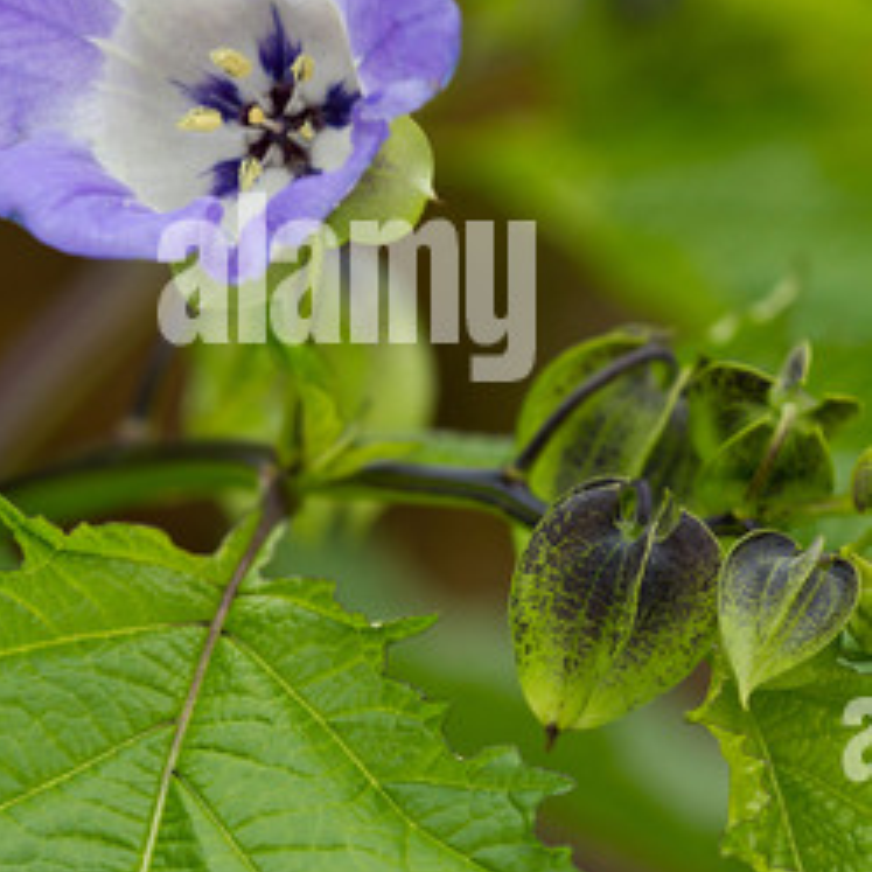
- Tell me the distance from the viewpoint to pixel <330, 828>. I need it in centimetres.
- 21.2 cm
- What's the camera depth reading for the flower petal located at <5, 15> (centimetres)?
- 22.3 cm
- How far would I have to move to get from the white flower center located at <218, 82> to the green seed pod located at <611, 604> in a straight line (centimetres)?
- 5.4 cm
- Guess how far the green seed pod located at <611, 604> is from the lens. I need it in centimetres.
- 21.2 cm
- Estimate how far from the lens the white flower center is. I need it in centimetres.
- 24.2 cm
